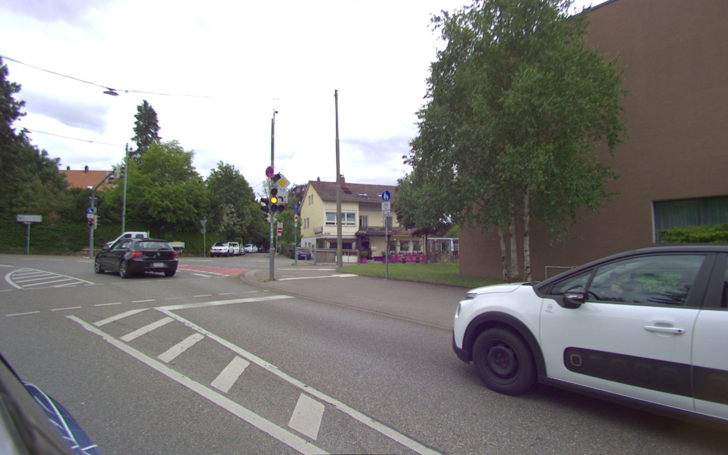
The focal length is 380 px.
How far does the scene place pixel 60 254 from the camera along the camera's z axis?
105 ft

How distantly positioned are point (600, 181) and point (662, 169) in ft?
15.6

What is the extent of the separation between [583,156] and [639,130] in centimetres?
448

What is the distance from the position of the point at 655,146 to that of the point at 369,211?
121 feet

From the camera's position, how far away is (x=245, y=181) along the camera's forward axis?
50.1 m

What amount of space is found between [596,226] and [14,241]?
132ft

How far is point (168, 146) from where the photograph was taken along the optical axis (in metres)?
42.6

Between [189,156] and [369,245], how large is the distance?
75.6 feet

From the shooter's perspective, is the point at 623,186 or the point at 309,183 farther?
the point at 309,183

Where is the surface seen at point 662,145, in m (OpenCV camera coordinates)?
(10.05, -2.60, 12.49)

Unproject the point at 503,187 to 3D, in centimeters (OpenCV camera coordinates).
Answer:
(513, -133, 1341)

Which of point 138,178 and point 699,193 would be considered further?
point 138,178

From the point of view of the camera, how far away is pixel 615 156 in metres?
13.5

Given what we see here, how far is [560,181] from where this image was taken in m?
9.70

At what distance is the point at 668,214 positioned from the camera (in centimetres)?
1277

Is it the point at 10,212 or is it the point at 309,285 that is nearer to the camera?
the point at 309,285

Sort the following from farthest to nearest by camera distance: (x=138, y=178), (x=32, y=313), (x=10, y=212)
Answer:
(x=138, y=178), (x=10, y=212), (x=32, y=313)

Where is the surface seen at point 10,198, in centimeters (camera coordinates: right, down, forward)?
(-2852, -225, 3101)

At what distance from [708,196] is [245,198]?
152ft

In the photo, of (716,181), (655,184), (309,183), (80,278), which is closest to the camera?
(716,181)

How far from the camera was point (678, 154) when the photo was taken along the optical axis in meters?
12.2

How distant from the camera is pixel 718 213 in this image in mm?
11825

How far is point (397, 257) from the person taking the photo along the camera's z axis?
4787 cm
